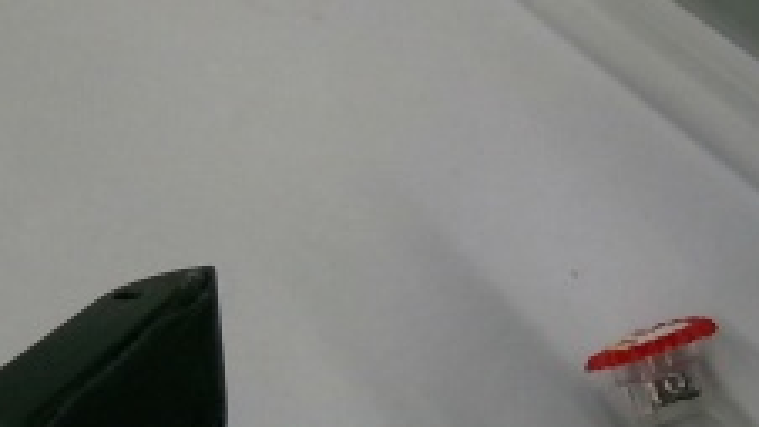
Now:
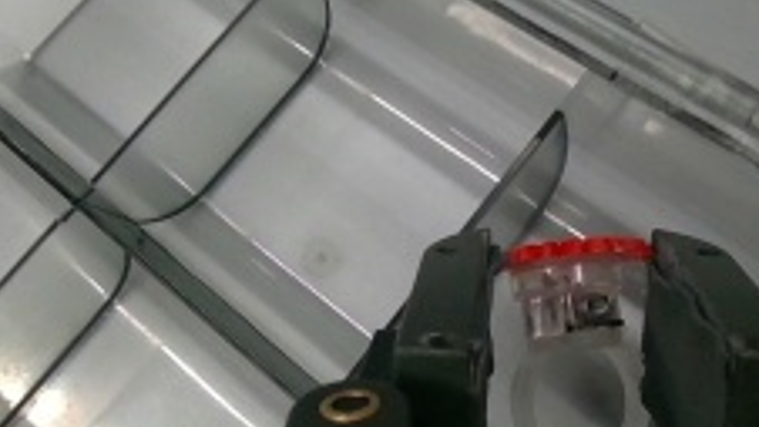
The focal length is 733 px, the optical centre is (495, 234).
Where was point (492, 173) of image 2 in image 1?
out of view
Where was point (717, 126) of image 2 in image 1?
out of view
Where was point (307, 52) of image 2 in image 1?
out of view
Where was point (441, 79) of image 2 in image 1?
out of view
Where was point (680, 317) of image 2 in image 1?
on the gripper
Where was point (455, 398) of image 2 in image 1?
on the gripper
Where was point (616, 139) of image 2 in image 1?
out of view
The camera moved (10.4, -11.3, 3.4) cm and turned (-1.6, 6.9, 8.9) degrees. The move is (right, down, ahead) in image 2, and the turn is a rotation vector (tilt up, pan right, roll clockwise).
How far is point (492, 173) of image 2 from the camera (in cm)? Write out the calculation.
Match in image 1: out of view, so can't triangulate
Depth by eye ≈ 13.8 cm
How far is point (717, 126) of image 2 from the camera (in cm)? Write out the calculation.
Match in image 1: out of view, so can't triangulate
Depth by eye ≈ 9.0 cm
